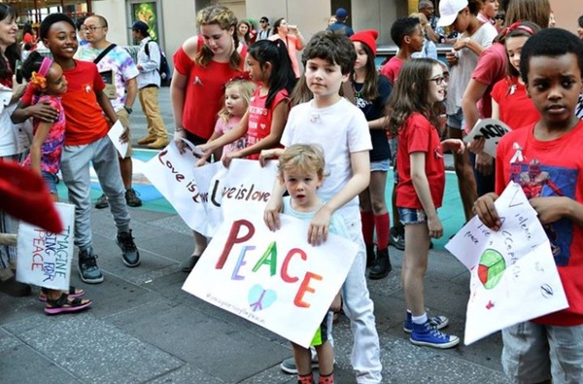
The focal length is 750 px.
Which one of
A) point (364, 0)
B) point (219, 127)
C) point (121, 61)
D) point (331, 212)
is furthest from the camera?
point (364, 0)

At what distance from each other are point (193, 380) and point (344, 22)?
51.0 ft

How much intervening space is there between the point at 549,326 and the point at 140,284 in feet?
11.0

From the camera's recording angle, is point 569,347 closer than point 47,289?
Yes

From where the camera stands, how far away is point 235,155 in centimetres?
446

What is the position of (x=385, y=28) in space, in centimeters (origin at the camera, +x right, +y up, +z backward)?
(253, 440, -2034)

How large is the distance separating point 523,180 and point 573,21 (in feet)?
40.2

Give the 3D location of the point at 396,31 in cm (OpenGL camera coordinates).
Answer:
(86, 131, -614)

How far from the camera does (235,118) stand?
5035 millimetres

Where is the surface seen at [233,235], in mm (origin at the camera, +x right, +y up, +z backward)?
(-272, -206, -3547)

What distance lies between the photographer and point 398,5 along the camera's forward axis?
20516 mm

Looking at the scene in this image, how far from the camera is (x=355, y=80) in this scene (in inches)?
198

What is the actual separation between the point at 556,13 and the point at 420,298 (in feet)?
37.8

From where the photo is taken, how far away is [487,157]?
4316 mm

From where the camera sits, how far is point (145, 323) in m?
4.63

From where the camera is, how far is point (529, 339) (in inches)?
108

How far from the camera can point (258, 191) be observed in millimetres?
4121

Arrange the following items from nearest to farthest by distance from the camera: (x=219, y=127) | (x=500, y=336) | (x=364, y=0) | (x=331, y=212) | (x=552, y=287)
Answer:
1. (x=552, y=287)
2. (x=331, y=212)
3. (x=500, y=336)
4. (x=219, y=127)
5. (x=364, y=0)

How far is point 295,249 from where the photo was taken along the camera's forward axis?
10.8 feet

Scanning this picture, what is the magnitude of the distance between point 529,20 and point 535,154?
101 inches

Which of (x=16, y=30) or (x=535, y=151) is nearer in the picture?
(x=535, y=151)

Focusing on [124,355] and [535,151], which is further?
[124,355]

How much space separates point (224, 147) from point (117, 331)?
1389 millimetres
